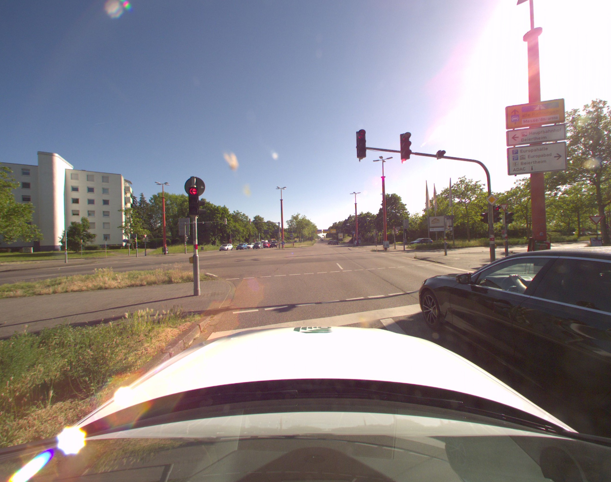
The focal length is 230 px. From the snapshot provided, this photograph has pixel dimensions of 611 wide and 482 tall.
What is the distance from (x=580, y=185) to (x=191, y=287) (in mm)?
41069

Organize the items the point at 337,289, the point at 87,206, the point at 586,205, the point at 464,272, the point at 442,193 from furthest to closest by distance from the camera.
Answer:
the point at 87,206 → the point at 442,193 → the point at 586,205 → the point at 337,289 → the point at 464,272

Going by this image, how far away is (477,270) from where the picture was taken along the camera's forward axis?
3.02 metres

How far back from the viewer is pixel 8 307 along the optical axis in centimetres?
638

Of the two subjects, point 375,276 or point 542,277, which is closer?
point 542,277

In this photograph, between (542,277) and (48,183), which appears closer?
(542,277)

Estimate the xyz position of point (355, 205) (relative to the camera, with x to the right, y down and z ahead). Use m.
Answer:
(11.89, -8.33, 54.61)

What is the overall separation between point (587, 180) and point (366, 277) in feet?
113

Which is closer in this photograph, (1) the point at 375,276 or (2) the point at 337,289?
(2) the point at 337,289

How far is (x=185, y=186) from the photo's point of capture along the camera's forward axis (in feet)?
22.9

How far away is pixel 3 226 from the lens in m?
33.3

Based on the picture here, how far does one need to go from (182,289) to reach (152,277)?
260 cm

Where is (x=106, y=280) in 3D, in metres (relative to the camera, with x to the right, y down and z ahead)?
(-7.96, 1.57, 9.39)

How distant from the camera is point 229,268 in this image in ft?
45.2

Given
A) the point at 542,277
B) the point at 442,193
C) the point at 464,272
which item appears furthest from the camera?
the point at 442,193

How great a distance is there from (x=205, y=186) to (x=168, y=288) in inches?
150

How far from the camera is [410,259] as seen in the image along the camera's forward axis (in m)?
17.3

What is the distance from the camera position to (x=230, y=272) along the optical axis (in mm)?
11992

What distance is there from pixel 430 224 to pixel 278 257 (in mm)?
25006

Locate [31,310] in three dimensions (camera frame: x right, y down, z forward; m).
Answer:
(-6.89, 1.74, 5.96)

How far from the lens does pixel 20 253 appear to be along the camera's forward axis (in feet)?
141

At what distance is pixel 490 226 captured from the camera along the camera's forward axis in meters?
62.6

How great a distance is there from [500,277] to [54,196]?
7242 cm
